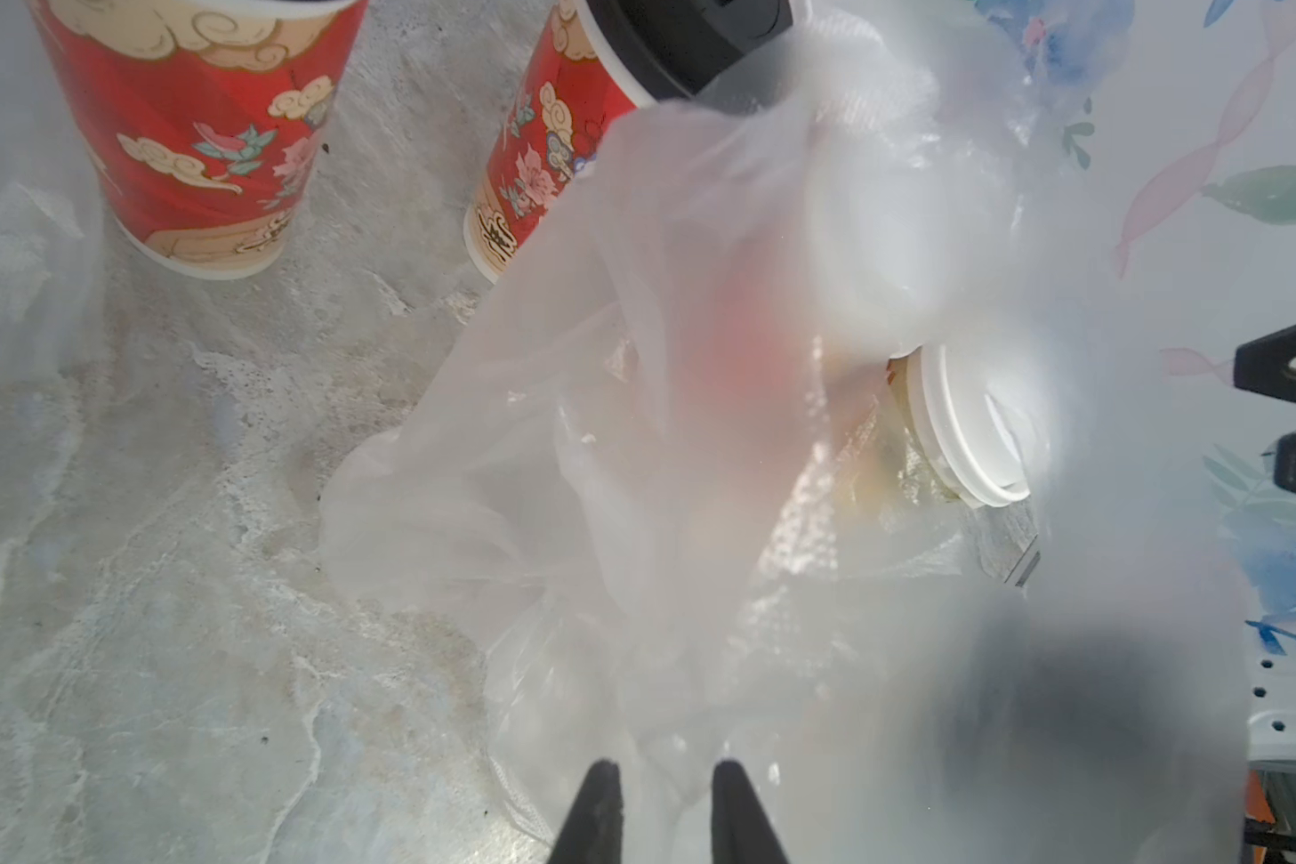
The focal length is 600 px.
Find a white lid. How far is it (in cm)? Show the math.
Location: (958, 425)
Opposite edges: (922, 445), (996, 412)
Size in the image = sqrt((996 - 922)^2 + (445 - 412)^2) = 81 px
True size ≈ 3.4 cm
Distance = focal length * true size / size in the image = 600 * 3.4 / 81 = 25.2 cm
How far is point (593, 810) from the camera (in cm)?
8.1
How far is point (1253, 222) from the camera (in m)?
0.528
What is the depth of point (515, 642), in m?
0.286
